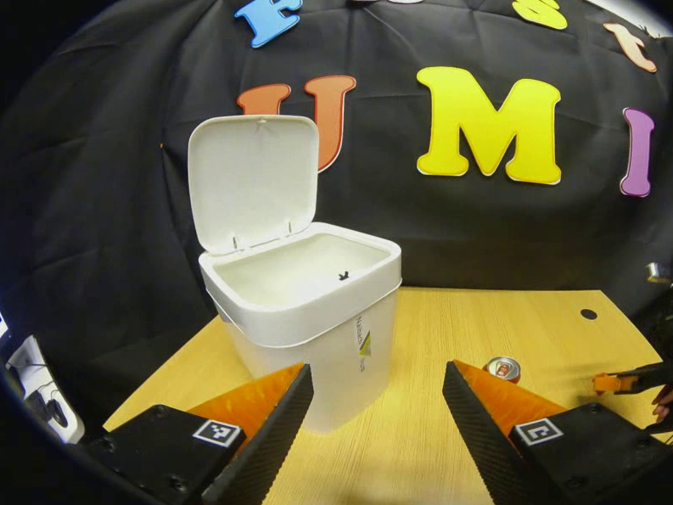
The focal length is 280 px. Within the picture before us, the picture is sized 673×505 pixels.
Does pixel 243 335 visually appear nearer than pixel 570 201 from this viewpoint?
Yes

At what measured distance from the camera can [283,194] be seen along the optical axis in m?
0.37

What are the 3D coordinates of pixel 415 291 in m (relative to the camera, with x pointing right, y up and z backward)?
(0.203, -0.115, -0.674)

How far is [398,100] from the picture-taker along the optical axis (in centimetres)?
49.2

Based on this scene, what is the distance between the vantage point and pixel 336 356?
256 mm

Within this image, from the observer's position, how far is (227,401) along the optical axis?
0.314ft

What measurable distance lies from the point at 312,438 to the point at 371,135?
2.112ft

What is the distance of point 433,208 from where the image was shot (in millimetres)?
560

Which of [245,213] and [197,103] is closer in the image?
[245,213]

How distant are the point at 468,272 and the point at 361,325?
462 millimetres

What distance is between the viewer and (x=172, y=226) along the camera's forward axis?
28.08 inches

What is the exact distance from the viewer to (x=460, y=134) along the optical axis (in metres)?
0.48

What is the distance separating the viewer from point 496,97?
421mm

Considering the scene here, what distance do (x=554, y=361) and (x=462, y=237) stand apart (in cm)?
37.4

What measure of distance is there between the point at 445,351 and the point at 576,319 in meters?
0.36

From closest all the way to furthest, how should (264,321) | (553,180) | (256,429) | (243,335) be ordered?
(256,429)
(264,321)
(243,335)
(553,180)

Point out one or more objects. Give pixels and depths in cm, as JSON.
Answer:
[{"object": "white garbage bin", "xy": [317, 327], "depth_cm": 22.5}]

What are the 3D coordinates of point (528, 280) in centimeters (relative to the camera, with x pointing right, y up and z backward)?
(49.1, -8.2, -57.1)
